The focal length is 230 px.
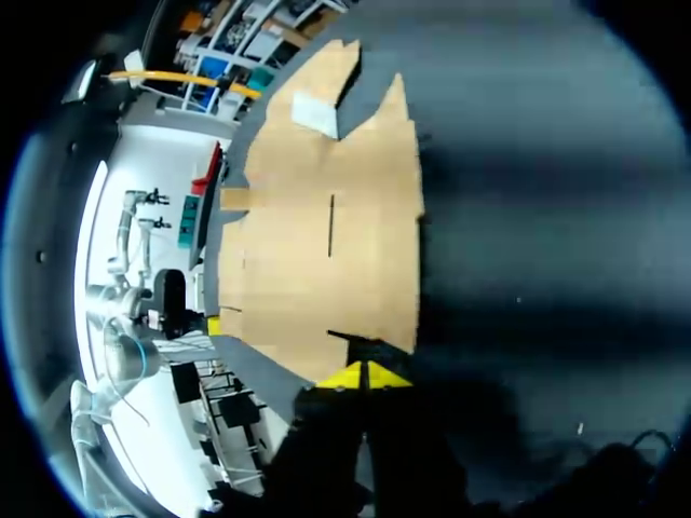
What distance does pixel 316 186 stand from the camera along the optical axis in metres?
0.166

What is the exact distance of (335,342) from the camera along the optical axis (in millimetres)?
139

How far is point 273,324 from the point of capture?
20.3 centimetres

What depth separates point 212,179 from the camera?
1084 millimetres

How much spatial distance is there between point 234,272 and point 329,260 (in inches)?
8.81

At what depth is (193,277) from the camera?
94.97 inches

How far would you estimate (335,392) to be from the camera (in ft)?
0.250

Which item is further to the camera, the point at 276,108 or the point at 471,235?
the point at 276,108

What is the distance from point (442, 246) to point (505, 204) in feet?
0.114

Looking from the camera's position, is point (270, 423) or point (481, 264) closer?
point (481, 264)

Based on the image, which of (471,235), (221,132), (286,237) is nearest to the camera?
(471,235)

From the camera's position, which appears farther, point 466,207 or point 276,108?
point 276,108

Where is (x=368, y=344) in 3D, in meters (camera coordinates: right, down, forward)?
(0.004, 0.037, 0.121)

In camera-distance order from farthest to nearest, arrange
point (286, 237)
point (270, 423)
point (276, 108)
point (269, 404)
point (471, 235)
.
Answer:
point (270, 423), point (276, 108), point (269, 404), point (286, 237), point (471, 235)

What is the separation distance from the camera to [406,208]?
10.5 centimetres

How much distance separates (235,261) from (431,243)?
295 millimetres

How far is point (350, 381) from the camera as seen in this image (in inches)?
3.41

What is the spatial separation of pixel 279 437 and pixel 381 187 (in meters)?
2.825

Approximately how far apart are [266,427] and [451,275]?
317.4 cm

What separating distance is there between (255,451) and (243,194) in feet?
13.810

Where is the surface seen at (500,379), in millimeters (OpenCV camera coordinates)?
(57, 42, 73)

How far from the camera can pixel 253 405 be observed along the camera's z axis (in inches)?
88.83

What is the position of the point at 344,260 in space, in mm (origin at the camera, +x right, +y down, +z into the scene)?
(-10, -10, 136)
